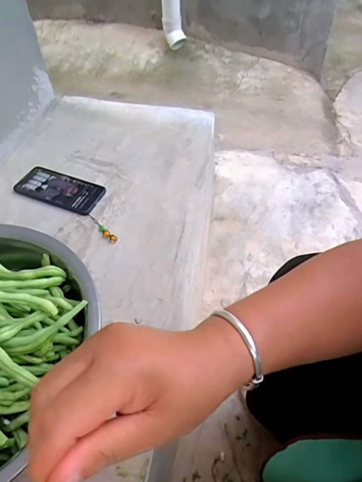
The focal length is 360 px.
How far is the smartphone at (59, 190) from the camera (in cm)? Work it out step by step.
Edge pixels: (22, 177), (98, 202)
Real size across the view ≈ 15.5 cm
Size in the image = √((98 - 22)² + (202 - 177)²) = 80 px
Depth = focal length · real size / size in the image = 360 · 15.5 / 80 = 69.8 cm
